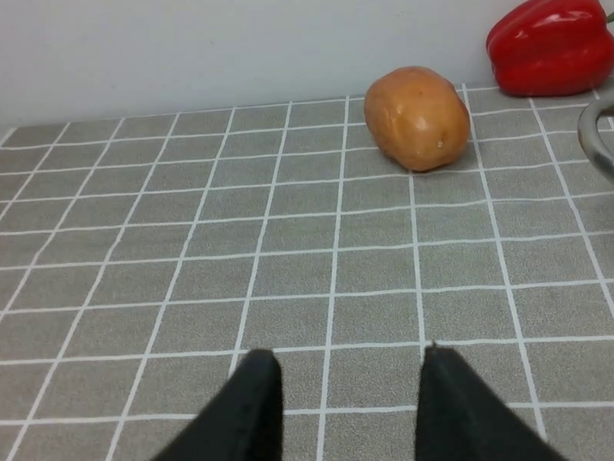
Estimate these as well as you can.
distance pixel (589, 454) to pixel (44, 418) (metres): 0.24
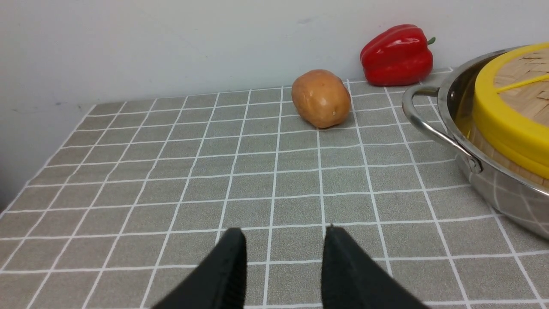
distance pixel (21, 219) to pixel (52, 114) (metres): 0.26
